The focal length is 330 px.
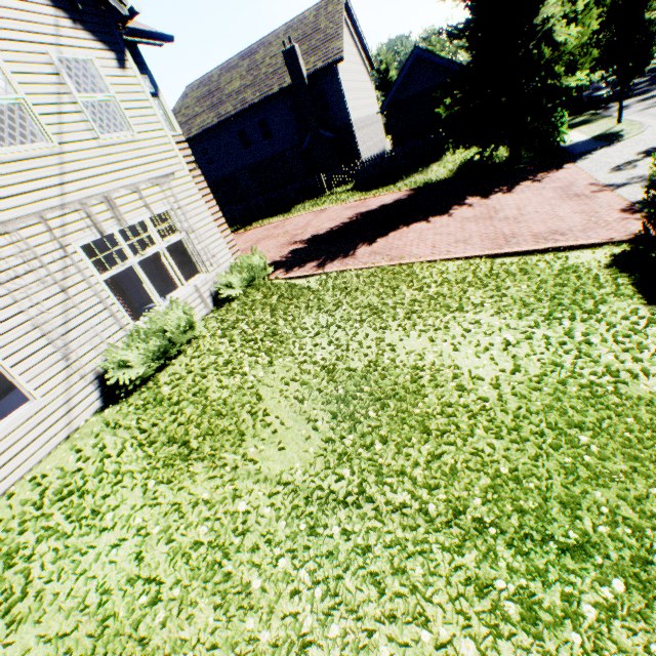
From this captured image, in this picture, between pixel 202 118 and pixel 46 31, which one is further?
pixel 202 118

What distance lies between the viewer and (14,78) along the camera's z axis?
19.0 feet

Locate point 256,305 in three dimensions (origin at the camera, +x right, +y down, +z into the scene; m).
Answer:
(-1.78, -0.55, 8.20)

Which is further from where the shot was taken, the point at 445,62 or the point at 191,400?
the point at 445,62

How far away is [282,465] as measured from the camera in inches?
176

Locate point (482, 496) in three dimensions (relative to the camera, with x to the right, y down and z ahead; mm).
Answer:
(1651, 1804, 3510)

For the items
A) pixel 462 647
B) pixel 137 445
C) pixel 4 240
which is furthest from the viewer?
pixel 4 240

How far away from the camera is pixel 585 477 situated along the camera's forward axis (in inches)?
137

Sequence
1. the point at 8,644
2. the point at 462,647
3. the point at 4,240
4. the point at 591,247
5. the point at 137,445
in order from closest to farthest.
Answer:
1. the point at 462,647
2. the point at 8,644
3. the point at 137,445
4. the point at 4,240
5. the point at 591,247

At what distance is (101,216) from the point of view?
6.92m

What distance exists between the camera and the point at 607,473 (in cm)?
347

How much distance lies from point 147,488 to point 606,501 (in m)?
5.37

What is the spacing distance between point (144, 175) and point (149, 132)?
1.23m

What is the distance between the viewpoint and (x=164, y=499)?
14.3 feet

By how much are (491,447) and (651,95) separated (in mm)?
28529

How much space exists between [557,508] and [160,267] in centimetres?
1330

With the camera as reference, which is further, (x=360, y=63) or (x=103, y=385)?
(x=360, y=63)

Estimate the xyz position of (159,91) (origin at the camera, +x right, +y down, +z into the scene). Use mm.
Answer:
(-4755, -6663, 9250)

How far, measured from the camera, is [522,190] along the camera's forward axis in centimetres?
1273

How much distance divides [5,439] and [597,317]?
9.87 meters

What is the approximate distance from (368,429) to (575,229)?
27.6 feet

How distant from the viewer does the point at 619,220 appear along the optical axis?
28.2 ft

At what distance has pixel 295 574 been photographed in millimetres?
3359
